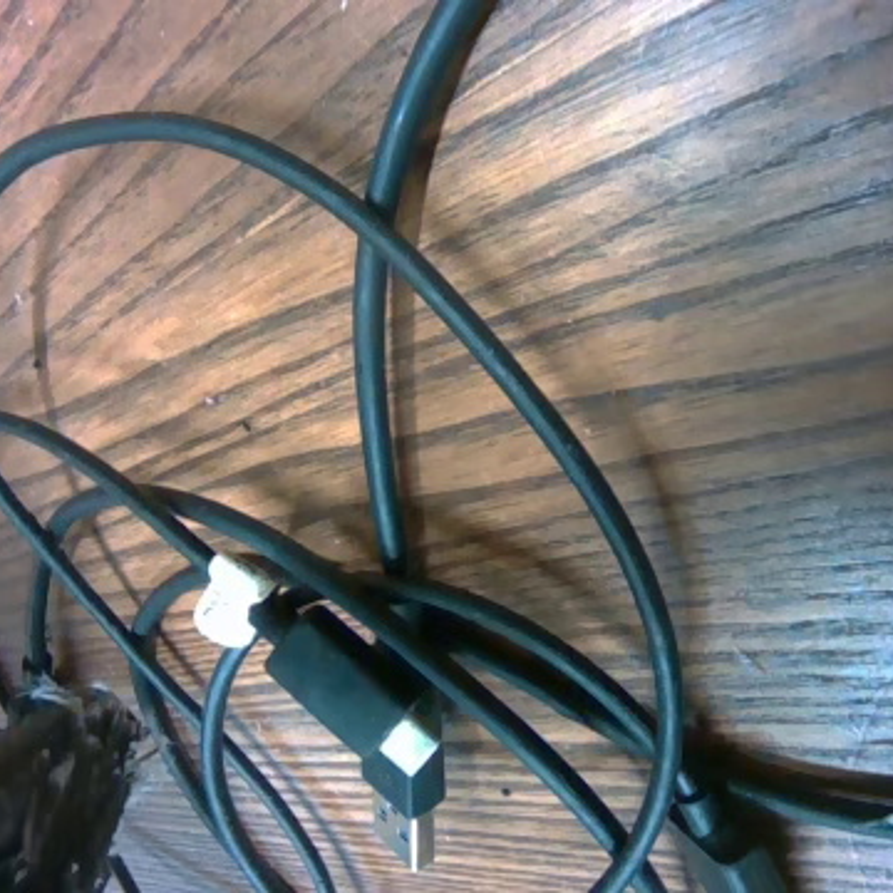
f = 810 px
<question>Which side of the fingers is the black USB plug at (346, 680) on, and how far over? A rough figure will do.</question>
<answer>It comes to 0.03 m left.</answer>
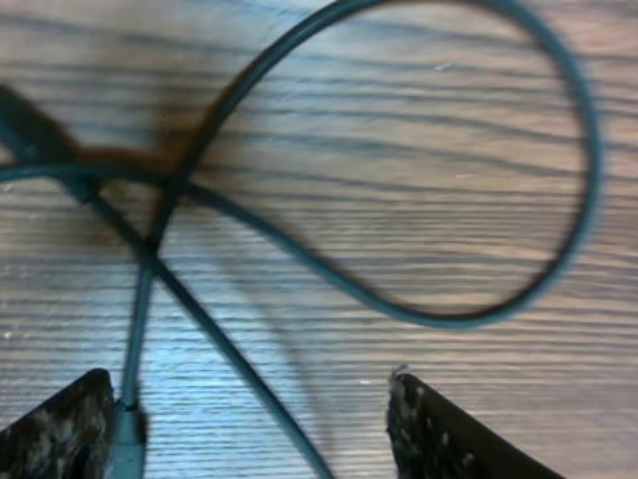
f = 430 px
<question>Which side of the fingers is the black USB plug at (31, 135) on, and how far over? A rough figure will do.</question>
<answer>It comes to 0.06 m left.</answer>
